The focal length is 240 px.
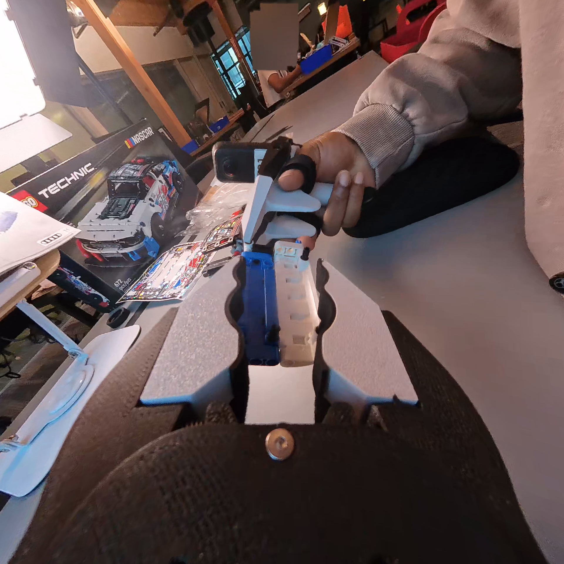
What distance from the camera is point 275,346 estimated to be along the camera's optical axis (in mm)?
125

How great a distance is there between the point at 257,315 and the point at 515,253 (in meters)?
0.207

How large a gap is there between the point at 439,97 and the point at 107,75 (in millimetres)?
6139

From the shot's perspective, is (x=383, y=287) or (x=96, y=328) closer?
(x=383, y=287)

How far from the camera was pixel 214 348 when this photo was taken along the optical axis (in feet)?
0.250

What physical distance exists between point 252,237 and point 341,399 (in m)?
0.139

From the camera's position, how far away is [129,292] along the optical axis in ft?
1.613

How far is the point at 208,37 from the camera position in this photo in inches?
188.50

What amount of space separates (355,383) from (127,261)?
0.604 m

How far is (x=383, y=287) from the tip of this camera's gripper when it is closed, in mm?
120

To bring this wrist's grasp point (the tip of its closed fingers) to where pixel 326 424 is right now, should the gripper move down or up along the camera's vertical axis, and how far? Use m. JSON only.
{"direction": "down", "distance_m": 0.047}

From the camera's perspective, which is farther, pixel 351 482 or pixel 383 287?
pixel 383 287

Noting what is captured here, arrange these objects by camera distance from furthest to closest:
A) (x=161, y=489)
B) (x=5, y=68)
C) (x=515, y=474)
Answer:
(x=5, y=68) → (x=515, y=474) → (x=161, y=489)

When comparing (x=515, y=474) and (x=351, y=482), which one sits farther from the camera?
(x=515, y=474)

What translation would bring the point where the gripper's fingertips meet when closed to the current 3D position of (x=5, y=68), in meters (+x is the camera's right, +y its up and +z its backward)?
(-0.484, 0.359, -0.262)

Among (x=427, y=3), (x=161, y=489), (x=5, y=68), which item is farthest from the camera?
(x=427, y=3)

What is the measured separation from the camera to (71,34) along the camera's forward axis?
407mm

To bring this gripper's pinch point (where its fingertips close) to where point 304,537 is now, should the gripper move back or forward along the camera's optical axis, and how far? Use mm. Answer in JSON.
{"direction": "back", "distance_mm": 114}

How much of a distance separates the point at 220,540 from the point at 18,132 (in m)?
0.782

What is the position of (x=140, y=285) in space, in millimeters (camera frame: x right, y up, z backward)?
(-295, -7, -492)

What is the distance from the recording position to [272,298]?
0.467ft

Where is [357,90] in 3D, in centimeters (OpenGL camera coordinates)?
(23.3, 58.8, -72.8)

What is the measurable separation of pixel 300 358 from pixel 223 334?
0.192 feet

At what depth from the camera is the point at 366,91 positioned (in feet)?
0.866

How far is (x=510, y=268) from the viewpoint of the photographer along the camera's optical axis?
179mm

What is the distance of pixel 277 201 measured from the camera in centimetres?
20.1

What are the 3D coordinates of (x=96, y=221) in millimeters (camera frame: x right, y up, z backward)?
(-387, 127, -494)
